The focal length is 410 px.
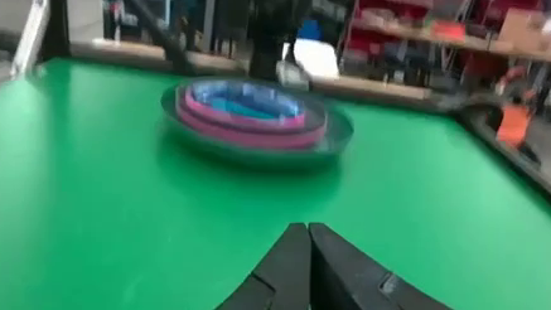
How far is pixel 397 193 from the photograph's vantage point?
0.476 metres

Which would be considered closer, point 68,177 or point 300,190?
point 68,177

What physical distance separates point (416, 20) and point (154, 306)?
3269 millimetres

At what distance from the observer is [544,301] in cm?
34.0

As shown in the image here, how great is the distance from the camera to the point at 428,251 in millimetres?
380

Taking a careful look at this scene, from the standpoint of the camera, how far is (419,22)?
10.236 feet

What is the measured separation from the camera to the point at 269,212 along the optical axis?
39.1cm

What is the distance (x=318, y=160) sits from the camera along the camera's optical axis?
18.61 inches

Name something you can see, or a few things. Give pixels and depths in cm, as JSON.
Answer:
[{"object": "cyan plate", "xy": [245, 96], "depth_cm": 55.4}, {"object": "dark grey plate", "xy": [264, 153], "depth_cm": 43.3}]

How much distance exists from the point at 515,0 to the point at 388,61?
1.408 meters

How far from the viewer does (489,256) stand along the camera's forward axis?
15.31 inches

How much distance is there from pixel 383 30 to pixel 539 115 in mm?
1954

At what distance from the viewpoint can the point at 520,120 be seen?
9.218 ft

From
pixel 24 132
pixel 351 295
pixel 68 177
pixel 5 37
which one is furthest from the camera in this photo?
pixel 5 37

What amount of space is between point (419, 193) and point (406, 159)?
0.090 m

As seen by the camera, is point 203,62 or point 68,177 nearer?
point 68,177

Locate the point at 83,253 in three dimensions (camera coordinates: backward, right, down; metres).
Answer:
(-0.292, -0.140, 0.072)

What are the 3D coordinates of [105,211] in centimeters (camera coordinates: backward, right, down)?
(-34.2, -14.5, 4.8)
